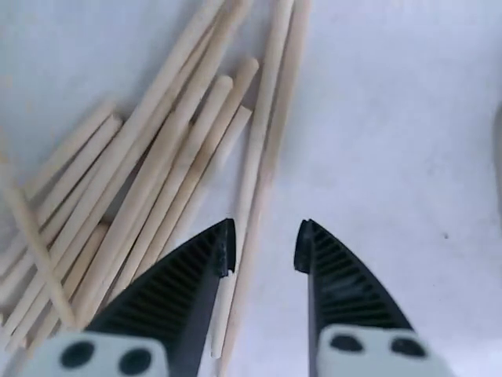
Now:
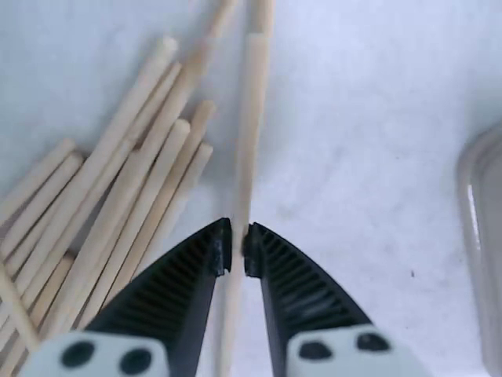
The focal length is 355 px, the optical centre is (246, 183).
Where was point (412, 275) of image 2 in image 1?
[446, 237]
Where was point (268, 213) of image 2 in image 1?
[305, 175]
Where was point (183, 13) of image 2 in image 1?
out of view
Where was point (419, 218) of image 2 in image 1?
[454, 178]
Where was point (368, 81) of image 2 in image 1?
[409, 34]
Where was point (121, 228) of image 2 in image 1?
[158, 194]
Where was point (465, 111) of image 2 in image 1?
out of view
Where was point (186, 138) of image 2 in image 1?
[226, 97]
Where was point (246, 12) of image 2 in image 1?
out of view
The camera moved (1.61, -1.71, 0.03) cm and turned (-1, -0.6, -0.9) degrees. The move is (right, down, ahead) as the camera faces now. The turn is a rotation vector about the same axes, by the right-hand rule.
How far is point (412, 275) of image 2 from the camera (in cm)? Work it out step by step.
Match in image 1: (446, 237)
Lens distortion: small
Without the rotation = (446, 237) rotated by (1, 0.6, 0.9) degrees = (450, 234)
Shift in y = 234 - 275 = -41 px
Pixels from centre = 234 - 183 = 51 px
Depth = (focal length × move down - pixels from centre × move ahead) / shift = (355 × (-1.71) - 51 × 0.03) / (-41) = (-607.05 - 1.53) / (-41) = -608.58 / (-41) = 14.8 cm
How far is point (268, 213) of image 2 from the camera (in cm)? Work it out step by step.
Match in image 1: (305, 175)
Lens distortion: small
Without the rotation = (305, 175) rotated by (1, 0.6, 0.9) degrees = (309, 170)
Shift in y = 170 - 213 = -43 px
Pixels from centre = 170 - 183 = -13 px
Depth = (focal length × move down - pixels from centre × move ahead) / shift = (355 × (-1.71) - (-13) × 0.03) / (-43) = (-607.05 - (-0.39)) / (-43) = -606.66 / (-43) = 14.1 cm
